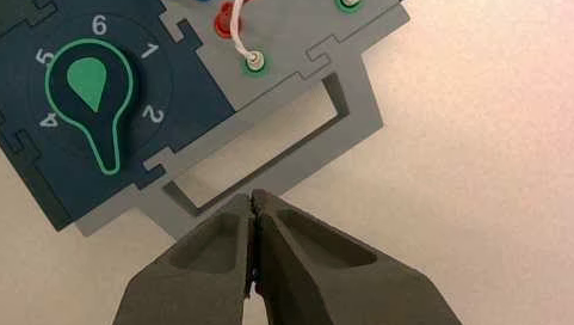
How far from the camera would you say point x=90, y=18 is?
23.9 cm.
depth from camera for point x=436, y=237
35.3 cm.
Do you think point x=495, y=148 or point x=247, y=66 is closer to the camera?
Point x=247, y=66.
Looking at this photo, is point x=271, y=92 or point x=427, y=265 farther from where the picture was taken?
Point x=427, y=265.
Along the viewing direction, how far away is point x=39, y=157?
24.1 cm.
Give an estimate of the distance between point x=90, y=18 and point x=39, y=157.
7.4 cm.
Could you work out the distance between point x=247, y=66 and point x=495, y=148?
18.9 cm.
